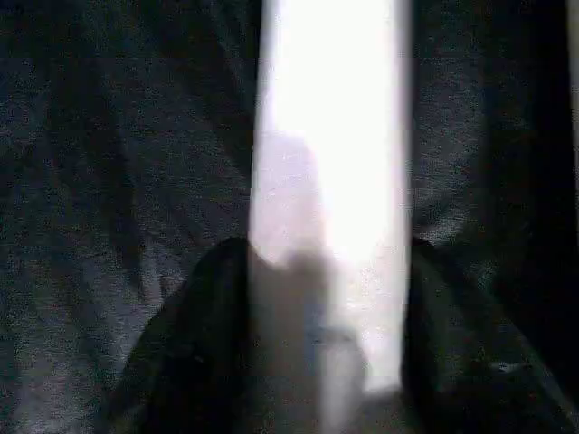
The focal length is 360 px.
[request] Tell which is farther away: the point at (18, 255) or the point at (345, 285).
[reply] point at (18, 255)
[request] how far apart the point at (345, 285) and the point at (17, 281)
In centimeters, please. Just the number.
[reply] 12.8
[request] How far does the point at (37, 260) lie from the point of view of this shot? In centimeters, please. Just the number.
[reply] 13.4
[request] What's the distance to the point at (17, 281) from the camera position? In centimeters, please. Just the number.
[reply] 13.4
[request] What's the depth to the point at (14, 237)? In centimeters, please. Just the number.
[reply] 13.6
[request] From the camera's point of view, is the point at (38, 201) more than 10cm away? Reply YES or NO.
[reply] YES.
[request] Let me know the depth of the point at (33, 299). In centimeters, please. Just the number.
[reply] 13.2
